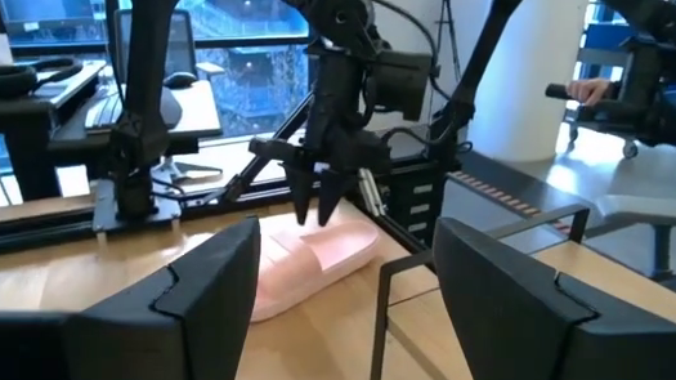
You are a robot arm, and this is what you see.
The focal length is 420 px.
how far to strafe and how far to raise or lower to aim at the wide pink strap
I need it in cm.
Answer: Left 3.8 cm, down 22.0 cm
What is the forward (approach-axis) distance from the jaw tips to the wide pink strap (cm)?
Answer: 31.9 cm
